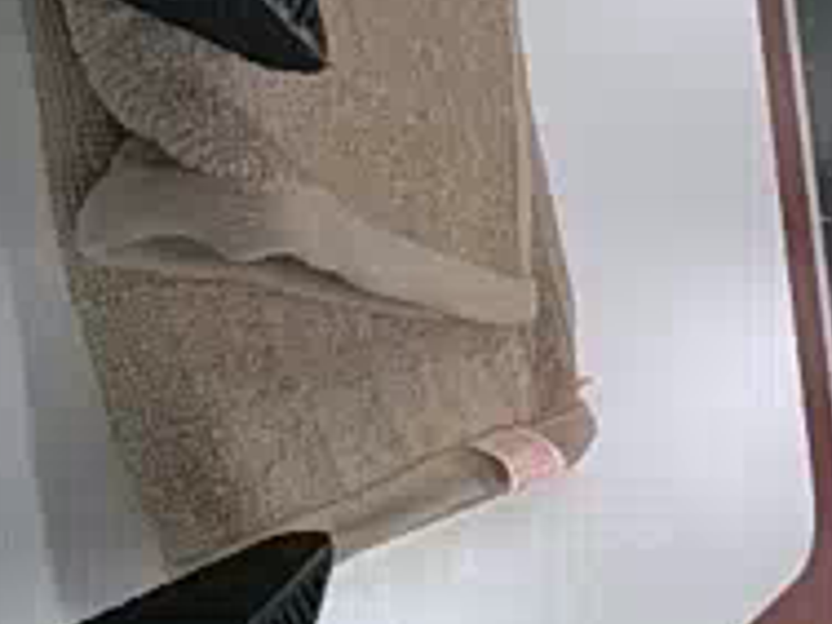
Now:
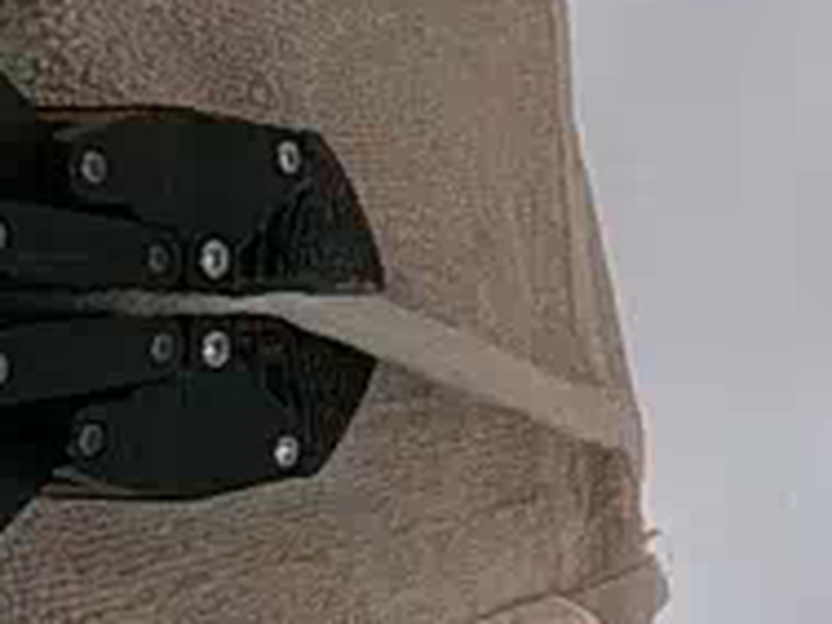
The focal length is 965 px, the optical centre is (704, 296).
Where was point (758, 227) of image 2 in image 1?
[647, 114]
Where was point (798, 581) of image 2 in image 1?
[677, 409]
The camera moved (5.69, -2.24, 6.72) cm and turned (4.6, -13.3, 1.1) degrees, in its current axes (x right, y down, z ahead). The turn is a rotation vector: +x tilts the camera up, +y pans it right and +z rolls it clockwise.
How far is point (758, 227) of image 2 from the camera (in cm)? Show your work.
In image 1: (647, 114)
Lens distortion: small
Without the rotation = (647, 114) rotated by (-4.6, 13.3, -1.1) degrees = (869, 191)
Parallax in x = 869 - 758 = 111 px
Pixels from centre = 869 - 704 = 165 px
Depth = (focal length · move right - pixels from centre · move ahead) / parallax = (965 · 5.69 - 165 · 6.72) / 111 = (5490.85 - 1108.8) / 111 = 4382.05 / 111 = 39.5 cm
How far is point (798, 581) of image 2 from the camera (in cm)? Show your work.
In image 1: (677, 409)
Lens distortion: small
Without the rotation = (677, 409) rotated by (-4.6, 13.3, -1.1) degrees = (908, 490)
Parallax in x = 908 - 798 = 110 px
Pixels from centre = 908 - 704 = 204 px
Depth = (focal length · move right - pixels from centre · move ahead) / parallax = (965 · 5.69 - 204 · 6.72) / 110 = (5490.85 - 1370.88) / 110 = 4119.97 / 110 = 37.5 cm
